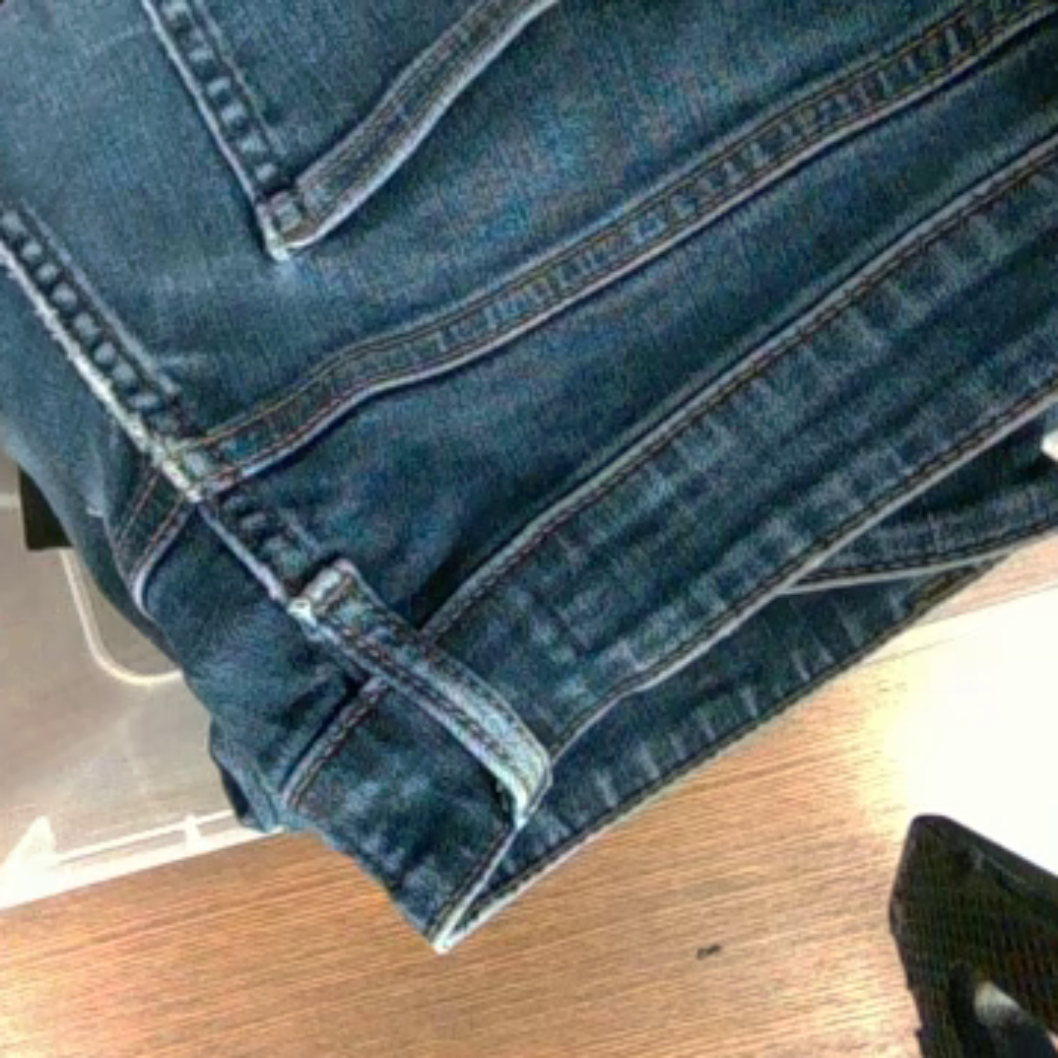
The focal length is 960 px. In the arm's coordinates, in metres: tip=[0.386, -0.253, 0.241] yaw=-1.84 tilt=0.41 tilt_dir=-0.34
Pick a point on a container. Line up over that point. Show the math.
Container: pixel (4, 719)
Spot straight below the gripper: (417, 699)
Gap right in the picture ≈ -0.112 m
Gap up in the picture ≈ -0.027 m
Picture right, in the arm's axes = (cos(yaw), sin(yaw)) = (cos(-1.84), sin(-1.84)) = (-0.266, -0.964)
Picture up, in the arm's axes = (-sin(yaw), cos(yaw)) = (0.964, -0.266)
Move = gap right × picture right + gap up × picture up = -0.112 × (-0.266, -0.964) + (-0.027) × (0.964, -0.266) = (0.004, 0.115) m
Goal = tip + move = (0.386, -0.253) + (0.004, 0.115) = (0.390, -0.138) m
Distance to move = √(0.004² + 0.115²) = 0.115 m
Already lined up (within 0.02 m)? 0.115 ≥ 0.02, so no
